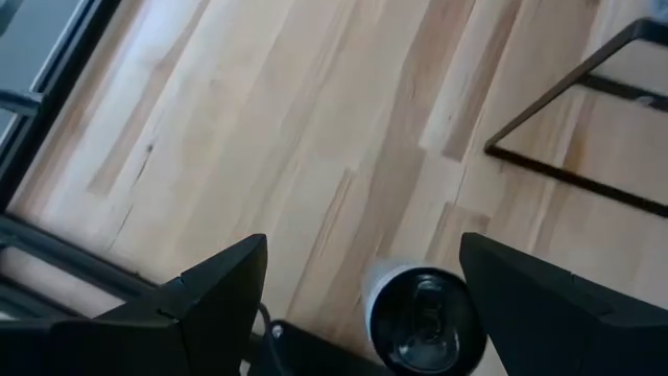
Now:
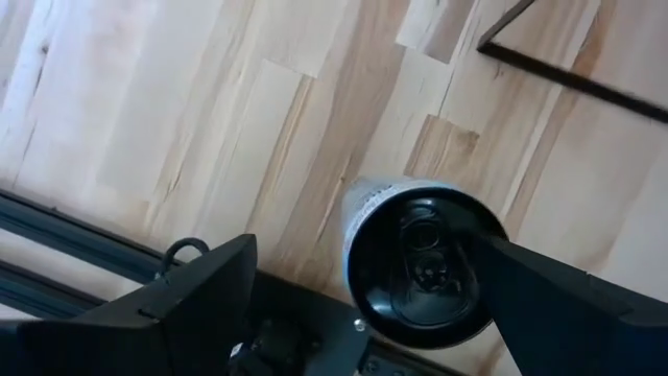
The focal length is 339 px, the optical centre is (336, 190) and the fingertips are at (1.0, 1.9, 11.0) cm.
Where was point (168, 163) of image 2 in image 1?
[233, 237]
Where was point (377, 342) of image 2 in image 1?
out of view
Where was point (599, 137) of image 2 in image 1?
[593, 221]
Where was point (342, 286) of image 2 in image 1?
[370, 344]
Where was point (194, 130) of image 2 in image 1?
[256, 211]
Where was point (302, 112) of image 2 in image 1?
[343, 199]
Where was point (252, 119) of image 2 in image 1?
[303, 204]
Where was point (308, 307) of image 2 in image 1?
[343, 366]
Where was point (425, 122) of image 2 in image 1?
[444, 208]
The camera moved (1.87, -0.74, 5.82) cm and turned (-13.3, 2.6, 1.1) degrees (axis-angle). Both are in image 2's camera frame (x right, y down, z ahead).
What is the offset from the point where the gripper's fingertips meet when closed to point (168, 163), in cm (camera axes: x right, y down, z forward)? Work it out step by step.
In image 1: (233, 237)
Lens distortion: small
Without the rotation = (233, 237) rotated by (13.3, -2.6, -1.1) degrees = (217, 160)
Shift in x = 217 - 168 = 49 px
Pixels from centre = 217 - 336 = -119 px
Depth = (focal length * move right - pixels from centre * move ahead) / shift = (339 * 1.87 - (-119) * 5.82) / 49 = (633.93 - (-692.58)) / 49 = 1326.51 / 49 = 27.1 cm
Right of the camera = (x - centre x) * depth / focal length = (168 - 336) * 27.1 / 339 = -13.4 cm
Down from the camera = (y - centre y) * depth / focal length = (163 - 190) * 27.1 / 339 = -2.2 cm
Offset = (right, down, depth) - fingertips = (-13.4, -2.2, 27.1) - (1.0, 1.9, 11.0) = (-14.4, -4.1, 16.1) cm
Is that point where the fingertips would close? no
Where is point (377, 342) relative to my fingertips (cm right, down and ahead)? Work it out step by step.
In image 1: out of view, so can't triangulate
Depth by eye ~ 26.5 cm
Right of the camera = (x - centre x) * depth / focal length = (377 - 336) * 26.5 / 339 = 3.2 cm
Down from the camera = (y - centre y) * depth / focal length = (342 - 190) * 26.5 / 339 = 11.9 cm
Offset = (right, down, depth) - fingertips = (3.2, 11.9, 26.5) - (1.0, 1.9, 11.0) = (2.2, 10.0, 15.5) cm
Is that point where the fingertips would close? no
